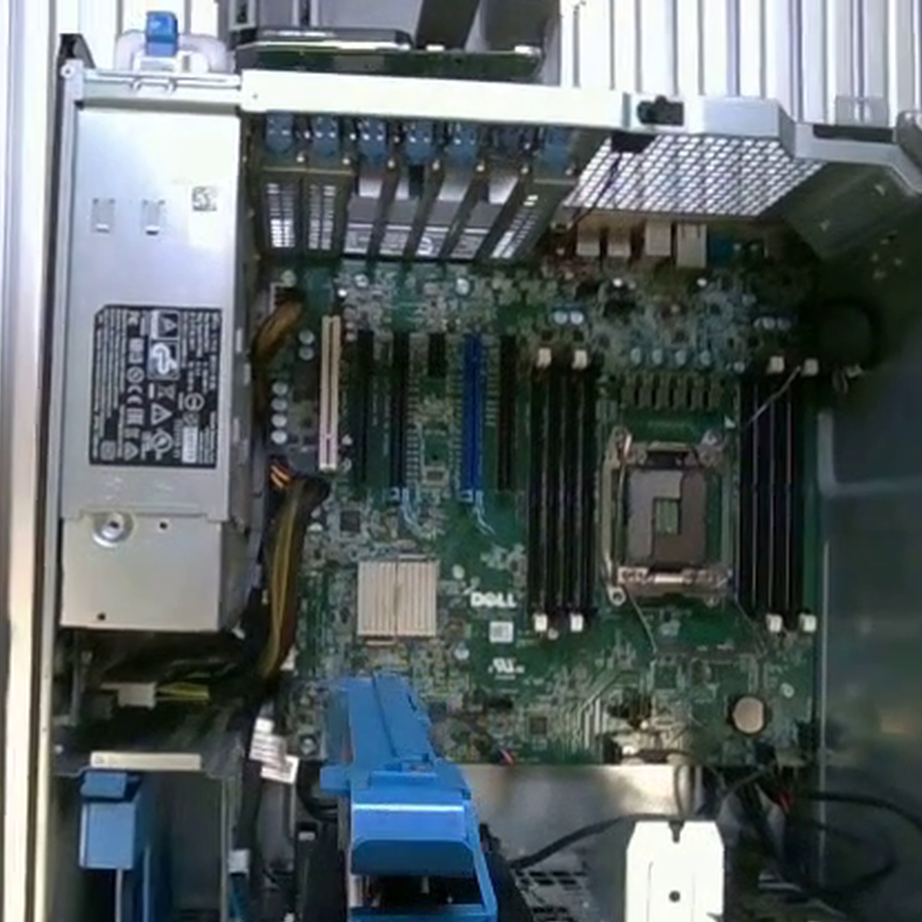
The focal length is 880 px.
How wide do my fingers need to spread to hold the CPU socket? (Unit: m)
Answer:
~0.077 m.
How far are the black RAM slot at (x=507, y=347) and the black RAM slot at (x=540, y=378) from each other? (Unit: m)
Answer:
~0.027 m.
